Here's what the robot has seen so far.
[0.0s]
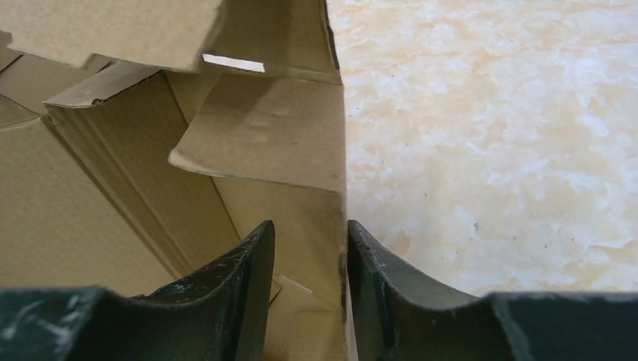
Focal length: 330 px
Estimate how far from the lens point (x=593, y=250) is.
21.5 cm
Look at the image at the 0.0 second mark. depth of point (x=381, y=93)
33.3 cm
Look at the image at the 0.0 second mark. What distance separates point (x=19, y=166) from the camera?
12.4 cm
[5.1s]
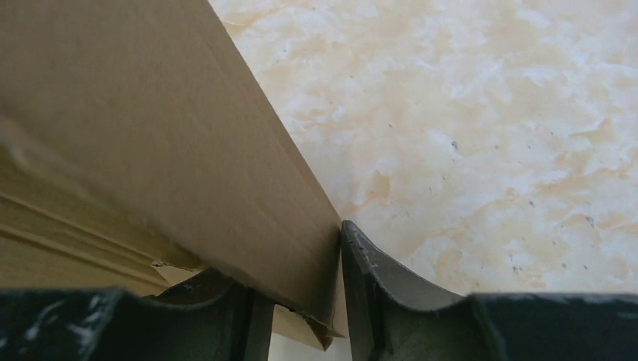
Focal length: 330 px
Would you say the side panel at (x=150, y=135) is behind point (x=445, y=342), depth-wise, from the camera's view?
yes
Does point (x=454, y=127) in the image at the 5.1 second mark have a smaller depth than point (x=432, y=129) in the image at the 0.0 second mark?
yes
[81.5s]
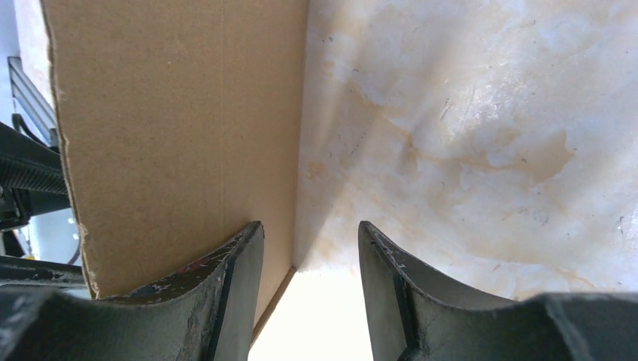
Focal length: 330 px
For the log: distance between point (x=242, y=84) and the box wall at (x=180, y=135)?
4.0 cm
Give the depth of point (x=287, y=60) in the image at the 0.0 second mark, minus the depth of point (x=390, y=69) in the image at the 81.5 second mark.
-3.6 cm
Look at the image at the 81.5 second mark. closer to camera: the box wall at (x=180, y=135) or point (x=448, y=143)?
the box wall at (x=180, y=135)
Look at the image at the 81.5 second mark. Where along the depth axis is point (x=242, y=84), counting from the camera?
13.8 cm
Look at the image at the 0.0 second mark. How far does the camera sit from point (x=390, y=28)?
38.4 cm
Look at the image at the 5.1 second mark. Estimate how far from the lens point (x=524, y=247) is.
18.0 cm
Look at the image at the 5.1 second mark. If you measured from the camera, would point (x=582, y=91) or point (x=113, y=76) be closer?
point (x=113, y=76)
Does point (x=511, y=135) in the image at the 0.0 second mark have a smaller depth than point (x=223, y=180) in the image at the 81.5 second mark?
no
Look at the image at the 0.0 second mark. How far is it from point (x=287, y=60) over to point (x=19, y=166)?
11.1 cm
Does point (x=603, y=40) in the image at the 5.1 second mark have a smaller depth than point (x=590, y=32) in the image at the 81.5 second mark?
no
